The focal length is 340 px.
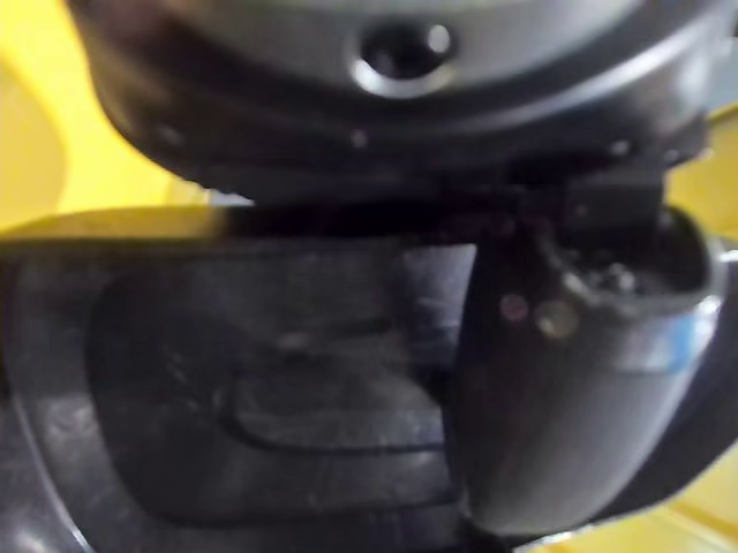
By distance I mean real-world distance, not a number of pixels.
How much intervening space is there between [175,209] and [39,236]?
1.44 inches

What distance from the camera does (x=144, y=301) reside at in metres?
0.09

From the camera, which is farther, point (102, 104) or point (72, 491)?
point (72, 491)

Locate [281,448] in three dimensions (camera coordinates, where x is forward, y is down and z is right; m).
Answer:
(0.103, 0.046, -0.031)

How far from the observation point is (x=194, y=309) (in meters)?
0.09

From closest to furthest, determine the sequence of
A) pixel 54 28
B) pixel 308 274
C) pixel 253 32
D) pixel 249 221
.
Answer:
pixel 253 32
pixel 249 221
pixel 308 274
pixel 54 28

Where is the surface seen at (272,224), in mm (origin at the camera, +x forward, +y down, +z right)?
(61, -13, -20)

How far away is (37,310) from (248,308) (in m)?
0.05

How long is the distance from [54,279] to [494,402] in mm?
109

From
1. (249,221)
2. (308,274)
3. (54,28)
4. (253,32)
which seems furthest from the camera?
(54,28)

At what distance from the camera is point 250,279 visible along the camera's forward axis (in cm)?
8.5

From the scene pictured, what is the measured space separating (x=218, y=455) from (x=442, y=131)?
10.8 centimetres

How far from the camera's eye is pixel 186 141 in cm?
4.7

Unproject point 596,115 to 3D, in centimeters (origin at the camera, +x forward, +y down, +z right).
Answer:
(3.8, -2.0, 2.4)

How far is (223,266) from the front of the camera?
0.08m

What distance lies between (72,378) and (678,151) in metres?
0.14

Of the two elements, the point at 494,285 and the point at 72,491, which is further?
the point at 72,491

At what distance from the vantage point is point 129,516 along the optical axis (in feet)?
0.34

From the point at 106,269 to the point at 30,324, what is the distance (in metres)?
0.02

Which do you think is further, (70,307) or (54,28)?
(54,28)

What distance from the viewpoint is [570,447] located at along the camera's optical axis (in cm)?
4.4

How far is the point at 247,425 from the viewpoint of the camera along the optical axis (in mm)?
100

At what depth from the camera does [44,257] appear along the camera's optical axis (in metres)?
0.08
